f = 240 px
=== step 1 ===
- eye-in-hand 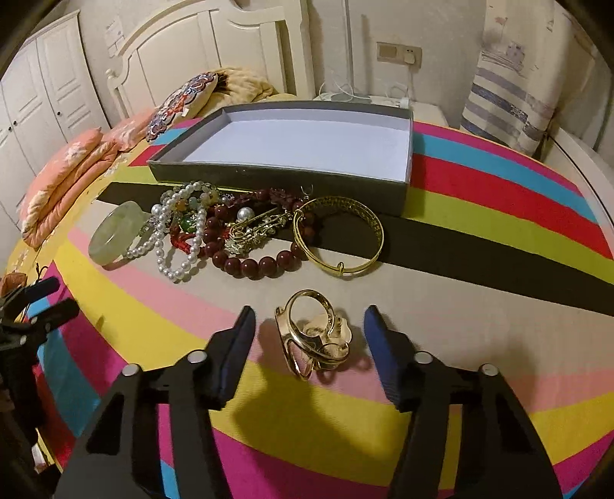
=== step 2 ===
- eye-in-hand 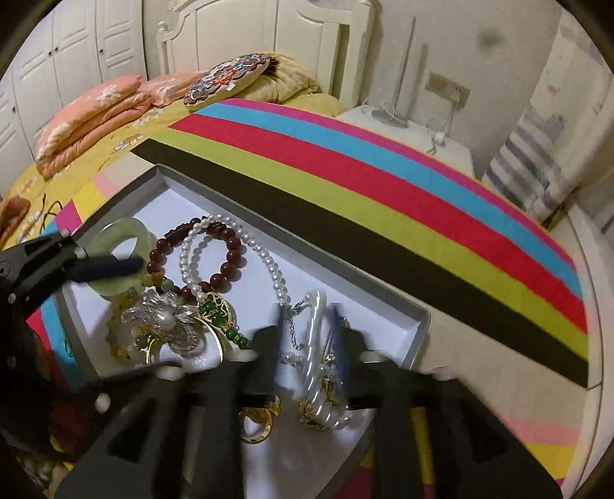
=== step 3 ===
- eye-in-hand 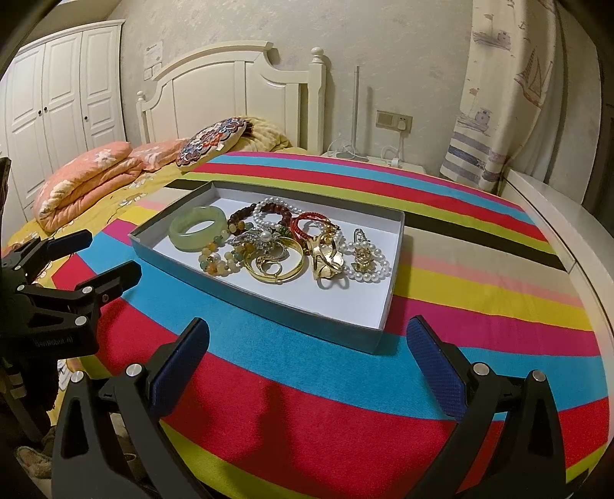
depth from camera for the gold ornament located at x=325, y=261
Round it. It's about 0.20 m away.
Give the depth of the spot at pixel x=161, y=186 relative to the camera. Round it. The spot at pixel x=161, y=186 sits about 0.86 m away.
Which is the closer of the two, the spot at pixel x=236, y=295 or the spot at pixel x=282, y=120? The nearer one is the spot at pixel x=236, y=295.
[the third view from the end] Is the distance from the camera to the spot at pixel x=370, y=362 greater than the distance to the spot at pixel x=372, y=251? no
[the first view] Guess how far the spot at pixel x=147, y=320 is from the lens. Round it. It's 0.14 m away.
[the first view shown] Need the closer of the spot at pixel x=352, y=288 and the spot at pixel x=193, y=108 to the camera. The spot at pixel x=352, y=288 is closer to the camera.
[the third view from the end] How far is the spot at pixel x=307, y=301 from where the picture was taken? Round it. I'd estimate 0.13 m.
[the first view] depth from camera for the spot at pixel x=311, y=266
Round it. Maybe 0.15 m.
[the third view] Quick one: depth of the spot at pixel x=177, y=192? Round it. About 0.39 m.
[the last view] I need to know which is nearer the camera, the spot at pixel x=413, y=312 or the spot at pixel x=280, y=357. I'd say the spot at pixel x=280, y=357.
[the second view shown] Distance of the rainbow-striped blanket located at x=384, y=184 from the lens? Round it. That's 0.25 m.
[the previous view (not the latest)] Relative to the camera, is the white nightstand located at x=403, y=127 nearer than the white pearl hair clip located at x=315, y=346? no
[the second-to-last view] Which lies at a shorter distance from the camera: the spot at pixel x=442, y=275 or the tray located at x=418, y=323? The nearer one is the tray located at x=418, y=323.
